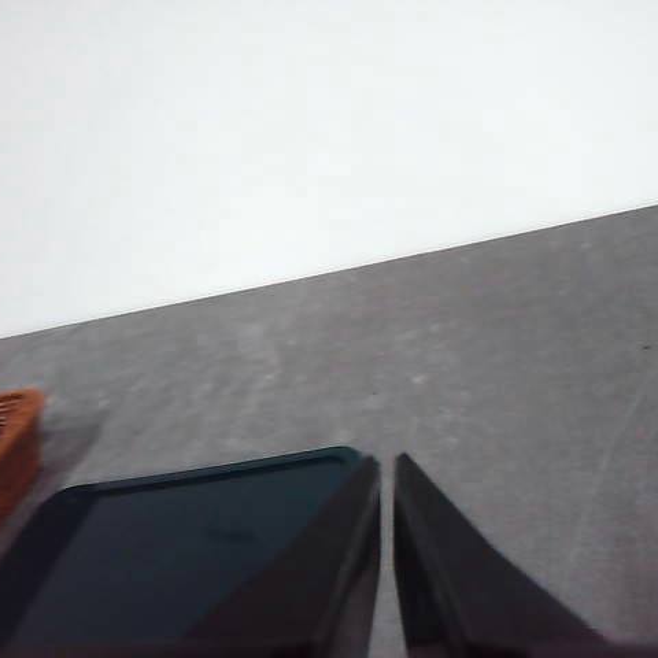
Q1. Lining up with the black tray at (x=183, y=550) — what's the left/right and up/down move for the gripper? Answer in a sentence.
A1. You point straight at the black tray at (x=183, y=550) after moving 13.4 centimeters to the left and 21.7 centimeters down.

Q2. How far ahead along the tool axis is the black tray at (x=183, y=550) from the TCP? Answer in a sentence.
A2. The approach depth from the fingertips to the black tray at (x=183, y=550) is about 22.8 centimeters.

